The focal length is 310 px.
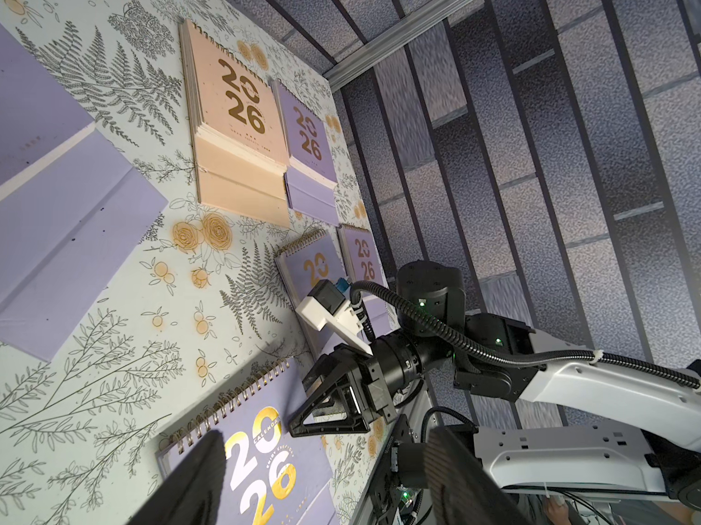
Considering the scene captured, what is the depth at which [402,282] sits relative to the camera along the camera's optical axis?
0.335m

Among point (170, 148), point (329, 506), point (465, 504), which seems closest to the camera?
point (465, 504)

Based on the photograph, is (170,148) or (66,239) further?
(170,148)

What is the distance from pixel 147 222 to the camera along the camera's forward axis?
0.256 meters

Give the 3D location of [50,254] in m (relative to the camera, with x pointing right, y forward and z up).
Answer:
(-0.201, 0.190, 0.005)

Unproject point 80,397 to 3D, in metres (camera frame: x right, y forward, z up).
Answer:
(-0.176, 0.187, -0.082)

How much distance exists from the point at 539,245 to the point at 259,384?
65.5cm

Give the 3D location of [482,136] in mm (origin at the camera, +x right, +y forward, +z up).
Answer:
(291, 727, 264)

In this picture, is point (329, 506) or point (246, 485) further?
point (329, 506)

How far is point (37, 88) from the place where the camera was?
0.649 feet

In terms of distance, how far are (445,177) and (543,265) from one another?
0.278 meters

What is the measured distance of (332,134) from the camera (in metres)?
0.706

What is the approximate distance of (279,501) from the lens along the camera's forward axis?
297 mm

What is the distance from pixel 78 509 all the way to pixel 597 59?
0.931 metres

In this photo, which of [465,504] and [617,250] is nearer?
[465,504]

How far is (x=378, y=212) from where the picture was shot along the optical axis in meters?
0.843

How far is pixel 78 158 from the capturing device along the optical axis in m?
0.220

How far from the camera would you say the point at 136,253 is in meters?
0.242

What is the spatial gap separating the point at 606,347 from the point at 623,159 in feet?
1.158

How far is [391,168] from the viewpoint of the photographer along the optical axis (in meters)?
0.813

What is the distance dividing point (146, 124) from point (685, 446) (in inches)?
23.72

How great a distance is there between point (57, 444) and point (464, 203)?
2.522 ft

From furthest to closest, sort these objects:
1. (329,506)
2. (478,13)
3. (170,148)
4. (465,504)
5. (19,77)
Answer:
(478,13) > (329,506) > (170,148) > (19,77) > (465,504)
